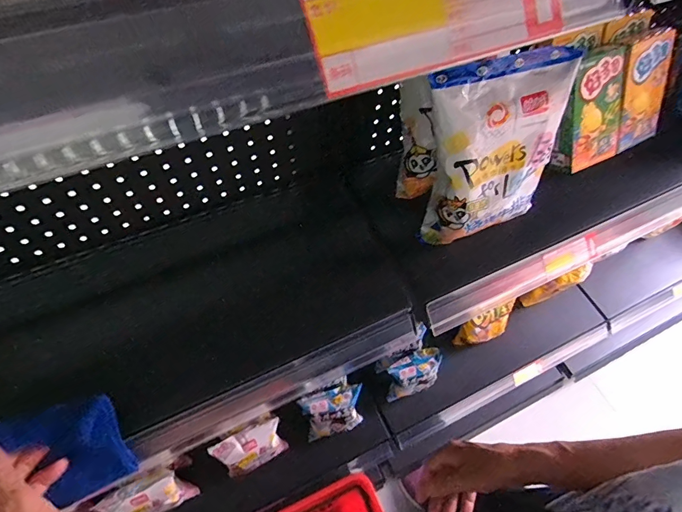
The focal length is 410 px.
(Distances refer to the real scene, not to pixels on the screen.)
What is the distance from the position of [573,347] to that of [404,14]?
114.3 cm

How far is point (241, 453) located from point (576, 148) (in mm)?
804

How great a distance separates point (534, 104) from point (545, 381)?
1165 mm

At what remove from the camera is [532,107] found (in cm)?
41.3

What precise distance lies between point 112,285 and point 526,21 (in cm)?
54.8

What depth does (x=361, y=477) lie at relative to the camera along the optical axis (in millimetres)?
658

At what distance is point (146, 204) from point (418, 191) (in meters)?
0.351

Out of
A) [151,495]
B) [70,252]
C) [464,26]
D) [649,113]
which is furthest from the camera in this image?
[151,495]

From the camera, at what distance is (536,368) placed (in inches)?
41.33

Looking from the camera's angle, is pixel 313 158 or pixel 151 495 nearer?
pixel 313 158

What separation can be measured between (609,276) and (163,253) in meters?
1.250

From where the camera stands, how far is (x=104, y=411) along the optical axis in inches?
16.02

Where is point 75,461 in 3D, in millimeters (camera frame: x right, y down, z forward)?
(-247, 192, 390)

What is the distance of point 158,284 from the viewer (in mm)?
560

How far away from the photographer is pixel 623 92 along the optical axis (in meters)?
0.532

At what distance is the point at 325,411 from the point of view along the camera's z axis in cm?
87.0

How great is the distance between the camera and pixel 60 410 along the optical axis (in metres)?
0.395

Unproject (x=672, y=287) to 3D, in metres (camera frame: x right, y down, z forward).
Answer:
(0.917, 0.088, 1.091)

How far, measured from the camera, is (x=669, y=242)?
1110 millimetres

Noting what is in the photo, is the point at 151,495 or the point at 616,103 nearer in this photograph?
the point at 616,103

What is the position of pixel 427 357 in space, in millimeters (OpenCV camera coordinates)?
(200, 234, 929)

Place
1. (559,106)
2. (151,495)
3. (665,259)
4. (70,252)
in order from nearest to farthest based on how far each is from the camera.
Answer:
(559,106) < (70,252) < (151,495) < (665,259)

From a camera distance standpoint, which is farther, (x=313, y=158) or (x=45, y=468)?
(x=313, y=158)
